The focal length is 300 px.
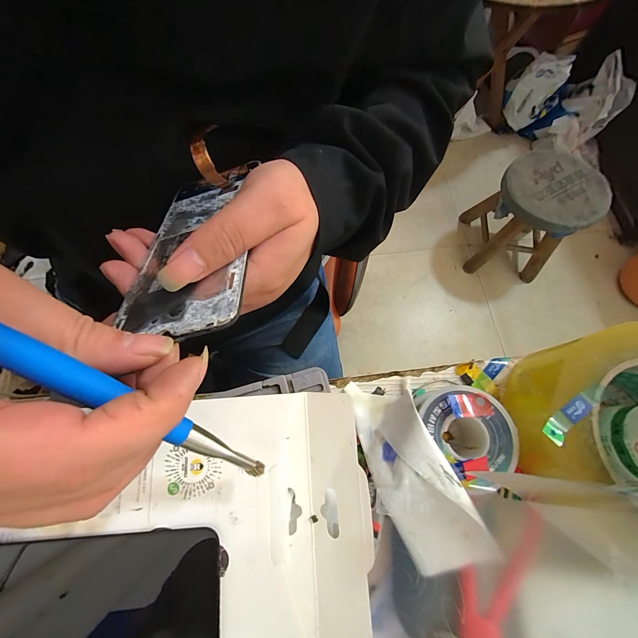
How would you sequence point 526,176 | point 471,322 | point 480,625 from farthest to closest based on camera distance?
point 471,322 > point 526,176 > point 480,625

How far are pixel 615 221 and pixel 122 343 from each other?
64.24 inches

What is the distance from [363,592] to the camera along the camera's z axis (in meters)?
0.14

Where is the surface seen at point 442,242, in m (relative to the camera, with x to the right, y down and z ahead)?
(0.463, -0.288, 1.113)

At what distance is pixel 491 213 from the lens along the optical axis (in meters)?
0.98

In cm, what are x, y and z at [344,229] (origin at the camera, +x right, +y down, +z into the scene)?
(1.7, -5.9, 19.7)

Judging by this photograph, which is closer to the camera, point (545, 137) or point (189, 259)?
point (189, 259)

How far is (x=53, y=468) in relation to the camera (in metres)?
0.07

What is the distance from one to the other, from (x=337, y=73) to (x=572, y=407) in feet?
0.79

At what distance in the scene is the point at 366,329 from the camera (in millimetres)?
959

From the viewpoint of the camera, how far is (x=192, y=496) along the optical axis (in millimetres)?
157

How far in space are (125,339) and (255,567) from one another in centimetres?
12.9

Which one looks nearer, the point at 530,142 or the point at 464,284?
the point at 464,284

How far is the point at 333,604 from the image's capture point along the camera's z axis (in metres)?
0.14

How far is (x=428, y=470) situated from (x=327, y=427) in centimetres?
5.5

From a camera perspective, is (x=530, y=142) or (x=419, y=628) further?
(x=530, y=142)

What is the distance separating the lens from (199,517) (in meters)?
0.15

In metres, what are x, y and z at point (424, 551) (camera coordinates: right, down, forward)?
(0.051, 0.113, 0.144)

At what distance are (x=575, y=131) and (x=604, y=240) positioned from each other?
42.6cm

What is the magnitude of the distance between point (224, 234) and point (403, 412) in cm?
13.8

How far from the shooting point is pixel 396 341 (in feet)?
3.09

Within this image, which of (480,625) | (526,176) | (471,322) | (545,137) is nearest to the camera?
(480,625)

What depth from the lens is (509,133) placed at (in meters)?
1.23
